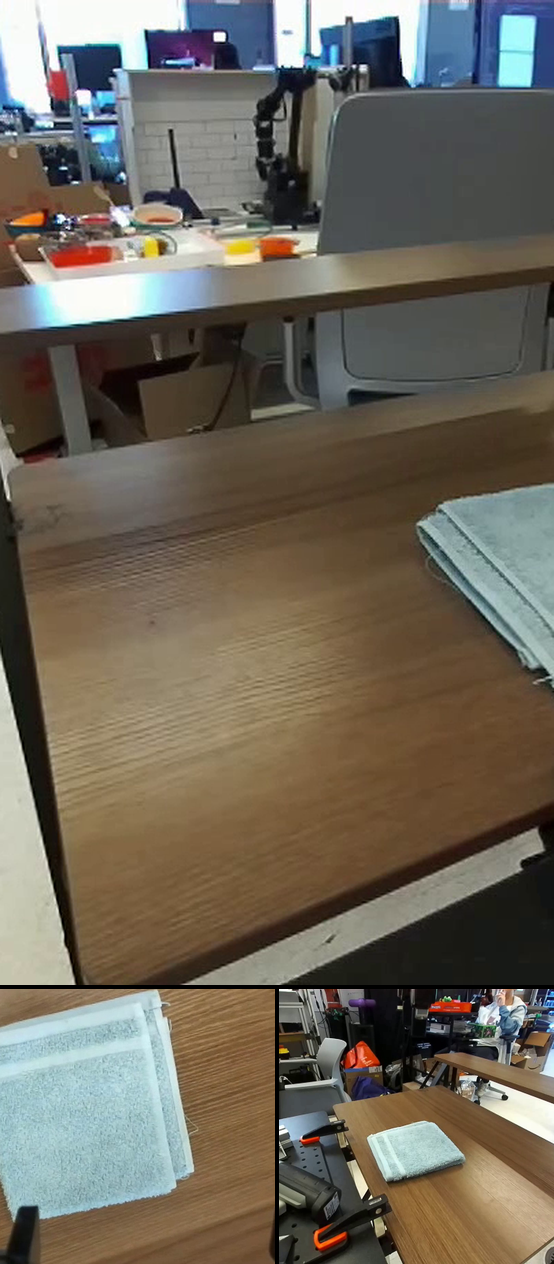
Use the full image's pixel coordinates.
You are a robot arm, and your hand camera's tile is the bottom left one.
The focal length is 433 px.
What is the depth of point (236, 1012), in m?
0.38
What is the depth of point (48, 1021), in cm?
35.2
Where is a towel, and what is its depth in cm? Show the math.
Position in the image: (74, 1119)
Edge pixels: (59, 1012), (105, 1206)
Span in the image = sqrt((105 - 59)^2 + (1206 - 1012)^2) = 199 px
Real span ≈ 17.0 cm
Distance from the camera = focal length * real span / span in the image = 433 * 17.0 / 199 = 37.0 cm
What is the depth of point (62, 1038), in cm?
35.4
